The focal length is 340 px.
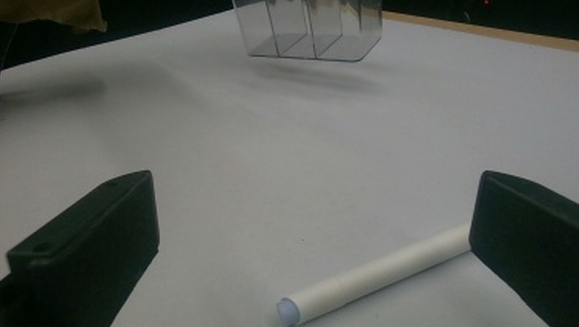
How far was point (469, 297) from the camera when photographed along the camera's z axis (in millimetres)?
147

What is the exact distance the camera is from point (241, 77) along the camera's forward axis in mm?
374

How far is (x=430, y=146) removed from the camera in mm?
239

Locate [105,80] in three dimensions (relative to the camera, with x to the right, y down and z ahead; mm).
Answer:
(-231, -104, 408)

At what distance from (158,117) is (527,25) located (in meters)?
2.014

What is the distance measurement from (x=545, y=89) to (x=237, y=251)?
0.955 ft

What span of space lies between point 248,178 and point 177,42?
38.2 centimetres

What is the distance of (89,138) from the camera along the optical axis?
11.39 inches

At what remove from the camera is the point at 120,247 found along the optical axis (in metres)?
0.070

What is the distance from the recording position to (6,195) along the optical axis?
0.765 feet

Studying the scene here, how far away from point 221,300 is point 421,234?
0.107 metres

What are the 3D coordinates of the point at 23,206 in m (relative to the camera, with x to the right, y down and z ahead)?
(-0.183, 0.030, 0.222)

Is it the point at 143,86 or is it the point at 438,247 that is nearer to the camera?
the point at 438,247

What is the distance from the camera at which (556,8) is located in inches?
61.24

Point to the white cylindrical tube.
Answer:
(378,275)

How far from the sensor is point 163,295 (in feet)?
0.521

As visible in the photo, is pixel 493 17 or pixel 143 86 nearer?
pixel 143 86

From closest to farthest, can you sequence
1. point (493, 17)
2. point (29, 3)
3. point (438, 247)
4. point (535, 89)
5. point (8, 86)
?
point (438, 247) < point (535, 89) < point (29, 3) < point (8, 86) < point (493, 17)
